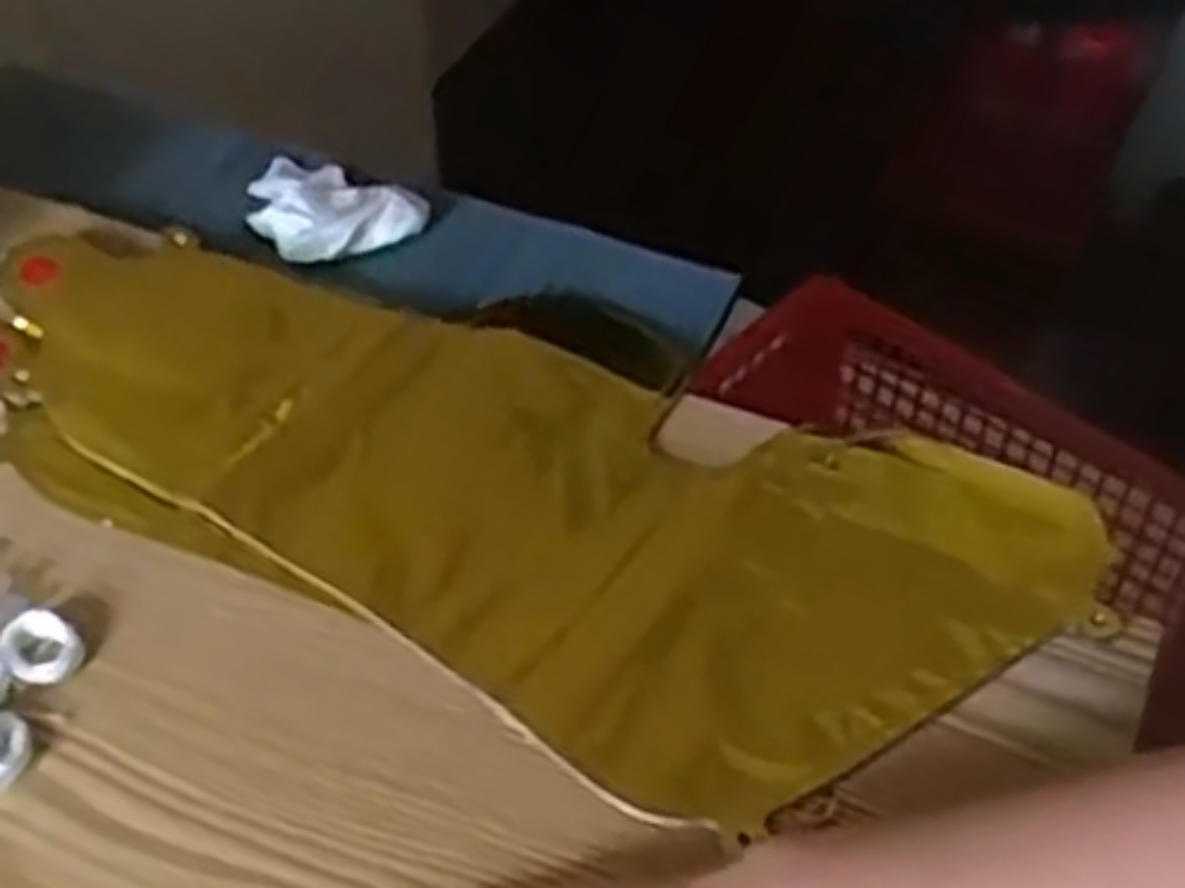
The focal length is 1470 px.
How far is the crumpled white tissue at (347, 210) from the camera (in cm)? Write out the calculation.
Edges: (247, 191), (430, 220)
Real size: about 8.3 cm
Size in the image = sqrt((430 - 247)^2 + (220 - 191)^2) = 185 px
Distance = focal length * real size / size in the image = 1470 * 8.3 / 185 = 66.0 cm
